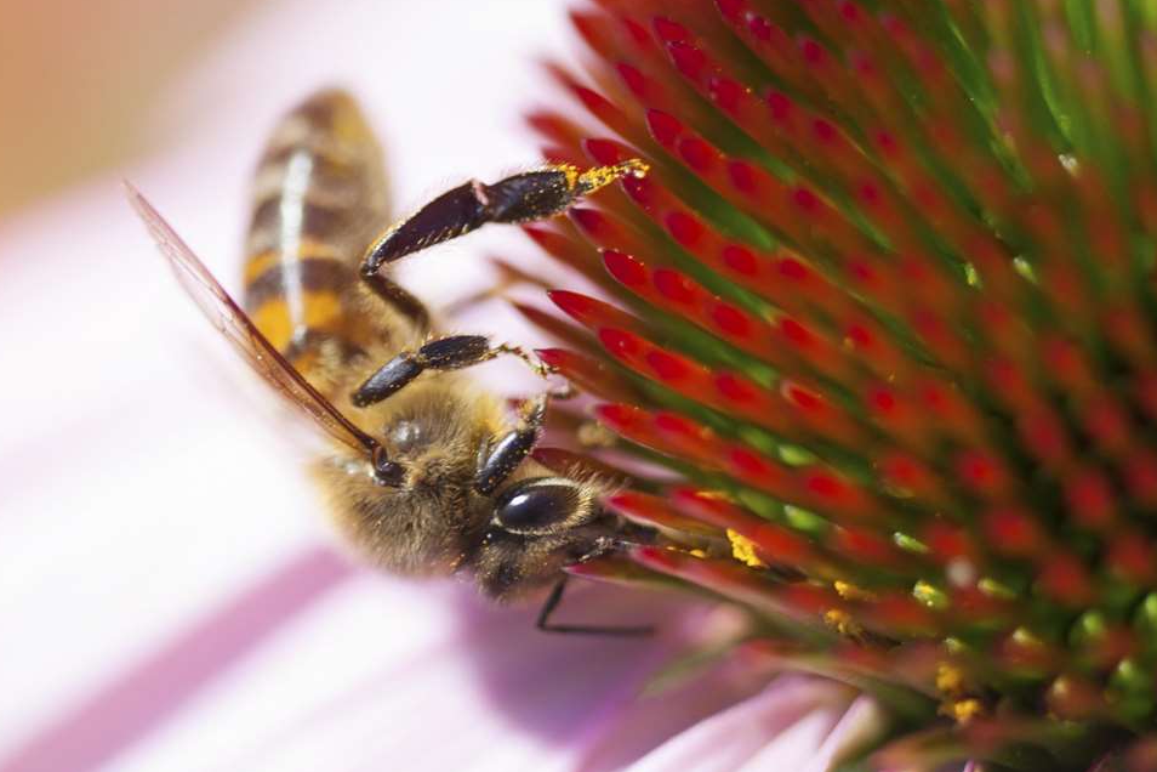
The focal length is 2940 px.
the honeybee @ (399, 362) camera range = 6.6 centimetres
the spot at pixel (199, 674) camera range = 7.8 centimetres
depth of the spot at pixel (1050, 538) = 6.1 centimetres
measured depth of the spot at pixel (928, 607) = 6.1 centimetres
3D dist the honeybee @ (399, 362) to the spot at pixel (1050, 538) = 1.5 centimetres
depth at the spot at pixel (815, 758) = 6.5 centimetres
